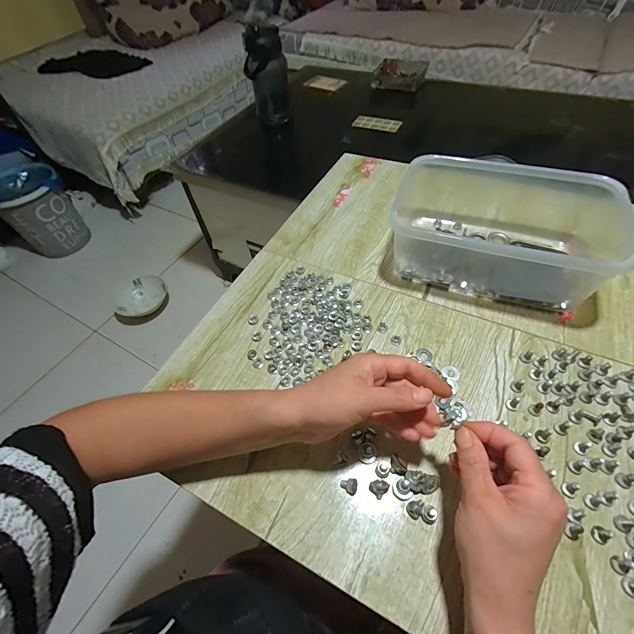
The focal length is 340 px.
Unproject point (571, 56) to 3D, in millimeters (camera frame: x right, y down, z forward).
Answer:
(913, -936, 1212)

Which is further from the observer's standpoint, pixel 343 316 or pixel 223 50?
pixel 223 50

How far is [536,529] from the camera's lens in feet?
0.657

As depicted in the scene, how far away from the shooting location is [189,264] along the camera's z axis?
121.8 centimetres

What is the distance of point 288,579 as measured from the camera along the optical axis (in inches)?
15.32

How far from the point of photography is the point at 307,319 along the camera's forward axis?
41.2cm

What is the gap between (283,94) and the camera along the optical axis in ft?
2.997

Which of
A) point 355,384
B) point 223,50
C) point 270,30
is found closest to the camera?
point 355,384

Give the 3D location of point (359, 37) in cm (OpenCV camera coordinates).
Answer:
(18.4, -120.1, 144.9)

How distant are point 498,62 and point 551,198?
111.2cm

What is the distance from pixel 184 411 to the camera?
27.1 cm

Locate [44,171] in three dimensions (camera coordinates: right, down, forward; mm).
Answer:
(-867, -464, 1074)

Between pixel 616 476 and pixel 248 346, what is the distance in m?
0.370

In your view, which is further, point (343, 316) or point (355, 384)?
point (343, 316)

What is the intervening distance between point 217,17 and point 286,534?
7.296ft

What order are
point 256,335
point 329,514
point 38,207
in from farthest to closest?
1. point 38,207
2. point 256,335
3. point 329,514

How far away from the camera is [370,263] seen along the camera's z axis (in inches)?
18.33

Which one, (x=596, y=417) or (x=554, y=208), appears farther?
(x=554, y=208)

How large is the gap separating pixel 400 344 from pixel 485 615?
0.775 ft

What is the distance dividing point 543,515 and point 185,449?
25.0 cm

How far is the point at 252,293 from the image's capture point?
0.445 m

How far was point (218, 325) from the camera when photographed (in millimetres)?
417

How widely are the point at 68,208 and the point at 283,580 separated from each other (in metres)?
1.250
